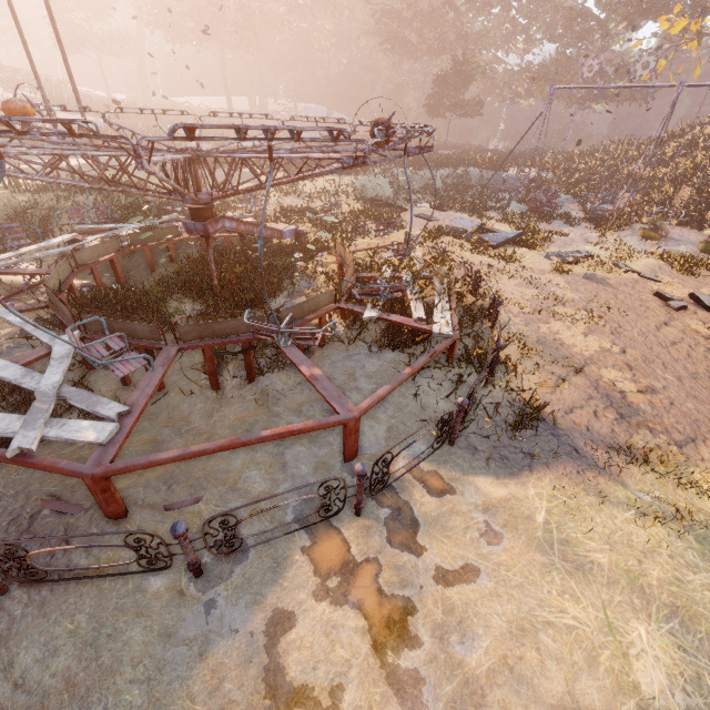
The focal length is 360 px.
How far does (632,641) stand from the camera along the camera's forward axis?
3582 mm

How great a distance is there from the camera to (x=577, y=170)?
2825 cm

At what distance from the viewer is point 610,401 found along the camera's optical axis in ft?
21.7

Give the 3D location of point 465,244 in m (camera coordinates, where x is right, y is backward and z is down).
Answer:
(4.62, -14.84, -4.62)

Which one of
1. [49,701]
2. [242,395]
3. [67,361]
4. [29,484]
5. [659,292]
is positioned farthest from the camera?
[659,292]

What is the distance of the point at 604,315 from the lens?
9430 millimetres

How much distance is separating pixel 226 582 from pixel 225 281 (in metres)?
7.49

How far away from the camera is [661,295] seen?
11312 millimetres

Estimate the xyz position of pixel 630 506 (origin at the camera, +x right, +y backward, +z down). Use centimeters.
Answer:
(369, -475, 202)

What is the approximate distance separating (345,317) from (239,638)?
639 centimetres

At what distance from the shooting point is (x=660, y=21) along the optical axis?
23.8 m

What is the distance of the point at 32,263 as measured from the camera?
1114 cm

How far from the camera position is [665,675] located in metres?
3.37

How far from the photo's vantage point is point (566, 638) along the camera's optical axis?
3604 millimetres

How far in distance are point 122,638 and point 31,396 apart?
545cm

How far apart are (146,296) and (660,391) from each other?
465 inches

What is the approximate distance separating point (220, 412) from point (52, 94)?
52.7 m

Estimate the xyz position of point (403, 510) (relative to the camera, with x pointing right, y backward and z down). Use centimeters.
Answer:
(66, -483, 212)

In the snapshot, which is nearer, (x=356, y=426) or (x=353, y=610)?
(x=353, y=610)

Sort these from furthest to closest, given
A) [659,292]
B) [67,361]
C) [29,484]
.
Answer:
[659,292], [67,361], [29,484]

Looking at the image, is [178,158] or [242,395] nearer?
[178,158]

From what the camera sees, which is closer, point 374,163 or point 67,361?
point 67,361

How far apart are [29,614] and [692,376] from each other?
11.8 m
